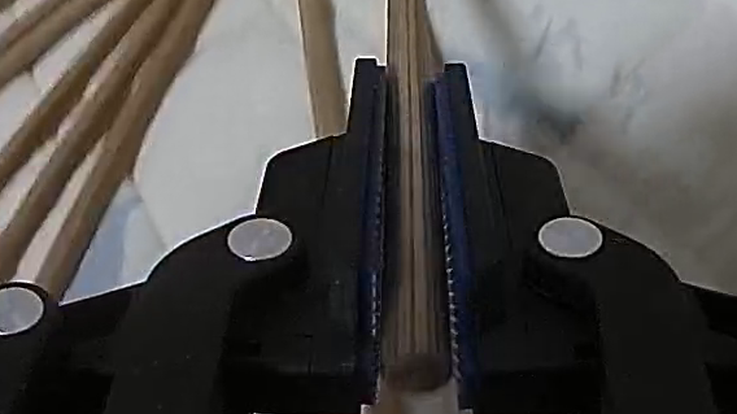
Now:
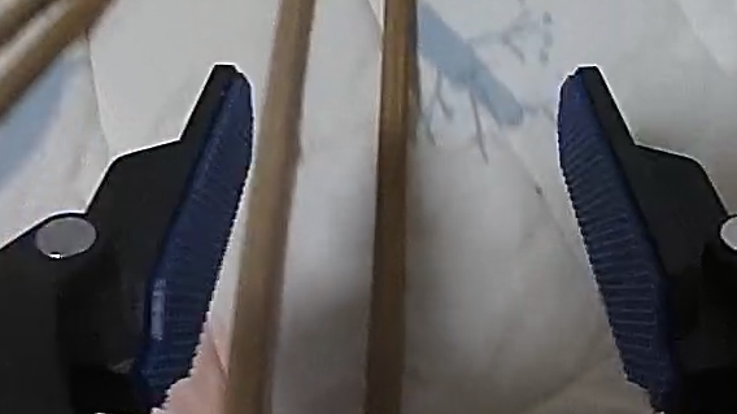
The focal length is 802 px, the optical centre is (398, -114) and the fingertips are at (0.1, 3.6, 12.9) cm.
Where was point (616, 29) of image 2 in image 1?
[639, 13]
